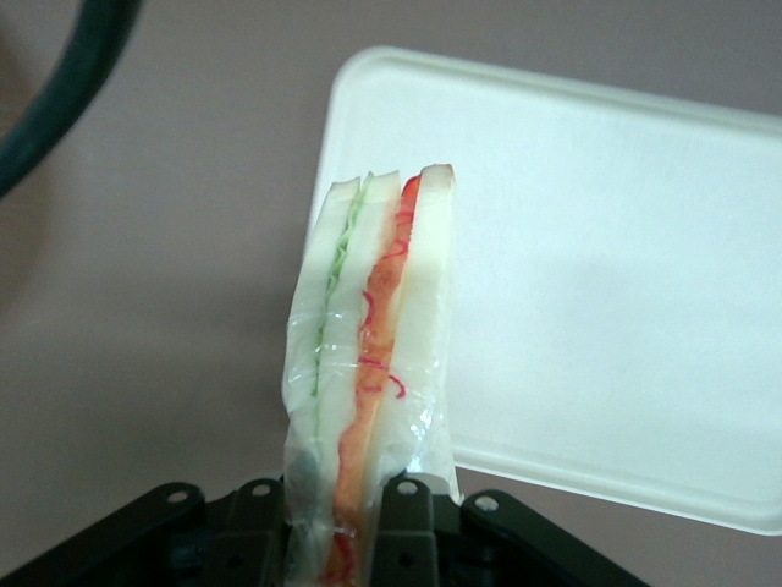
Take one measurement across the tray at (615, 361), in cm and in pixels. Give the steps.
Physical size ≈ 27.7 cm
Opposite edges: (526, 480), (597, 87)
Size in the image = sqrt((597 - 526)^2 + (480 - 87)^2) = 399 px
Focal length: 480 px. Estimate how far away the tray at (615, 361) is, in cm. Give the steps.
Depth = focal length * physical size / size in the image = 480 * 27.7 / 399 = 33.3 cm
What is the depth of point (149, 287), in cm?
35.3
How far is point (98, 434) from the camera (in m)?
0.37
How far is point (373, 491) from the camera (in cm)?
11.8
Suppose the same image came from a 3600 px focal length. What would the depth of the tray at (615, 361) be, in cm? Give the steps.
Depth = focal length * physical size / size in the image = 3600 * 27.7 / 399 = 249.9 cm
